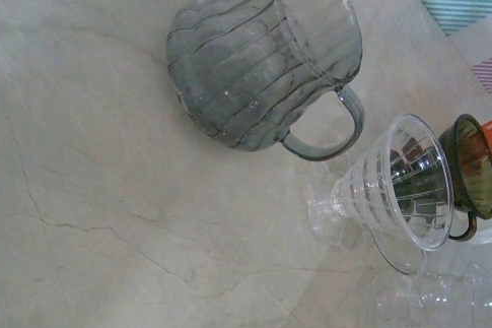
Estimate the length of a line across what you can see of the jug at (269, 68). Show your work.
Actual size ≈ 11.5 cm
Endpoints: (168, 68), (358, 68)
Size in the image = 358 - 168 = 190 px
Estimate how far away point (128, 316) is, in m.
0.221
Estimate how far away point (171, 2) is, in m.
0.274
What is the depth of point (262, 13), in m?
0.209
